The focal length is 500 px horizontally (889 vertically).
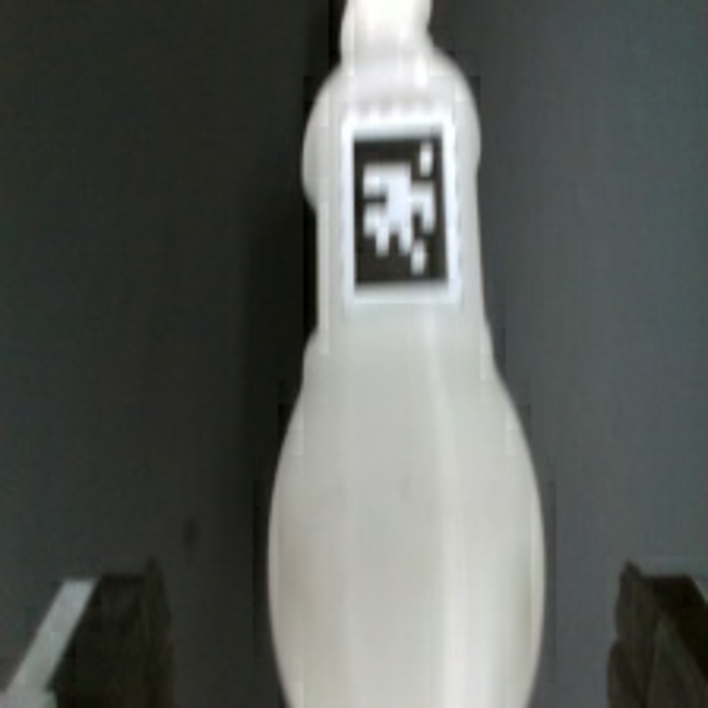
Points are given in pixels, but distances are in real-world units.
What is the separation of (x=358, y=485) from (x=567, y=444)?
82 millimetres

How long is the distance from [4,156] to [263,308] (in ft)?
0.258

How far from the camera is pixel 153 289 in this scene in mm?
143

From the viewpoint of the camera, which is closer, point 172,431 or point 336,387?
point 336,387

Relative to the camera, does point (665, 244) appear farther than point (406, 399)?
Yes

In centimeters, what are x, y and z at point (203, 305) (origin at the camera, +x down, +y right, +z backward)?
(-0.7, -4.5, -14.4)

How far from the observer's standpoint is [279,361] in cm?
14.4

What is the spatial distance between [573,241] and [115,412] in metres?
0.137

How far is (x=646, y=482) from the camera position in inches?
5.82

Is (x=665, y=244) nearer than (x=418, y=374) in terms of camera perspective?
No

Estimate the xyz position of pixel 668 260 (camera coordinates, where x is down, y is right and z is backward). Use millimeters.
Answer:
(-15, 96, -156)

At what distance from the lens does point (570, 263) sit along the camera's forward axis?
0.503 feet

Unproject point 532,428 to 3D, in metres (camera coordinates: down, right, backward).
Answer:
(0.013, 0.051, -0.147)

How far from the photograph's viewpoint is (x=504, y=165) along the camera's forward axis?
15.5cm

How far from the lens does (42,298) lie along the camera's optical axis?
0.462ft

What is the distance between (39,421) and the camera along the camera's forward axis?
13.8 cm

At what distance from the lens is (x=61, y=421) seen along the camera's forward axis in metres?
0.138

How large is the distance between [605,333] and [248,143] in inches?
4.42

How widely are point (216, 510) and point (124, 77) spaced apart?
77 millimetres

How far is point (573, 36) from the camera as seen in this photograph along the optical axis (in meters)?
0.161
